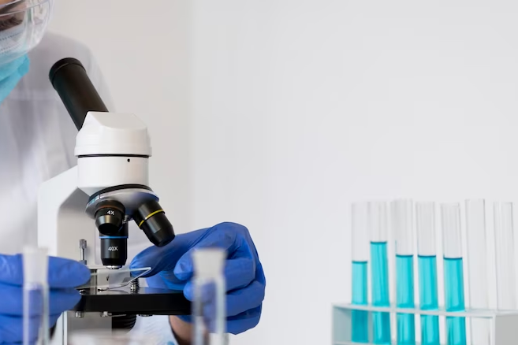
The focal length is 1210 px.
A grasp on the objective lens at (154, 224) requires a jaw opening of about 22mm.
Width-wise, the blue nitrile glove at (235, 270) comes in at 103mm.
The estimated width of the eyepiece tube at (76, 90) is 32mm.
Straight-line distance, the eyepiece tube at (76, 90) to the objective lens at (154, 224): 183mm.
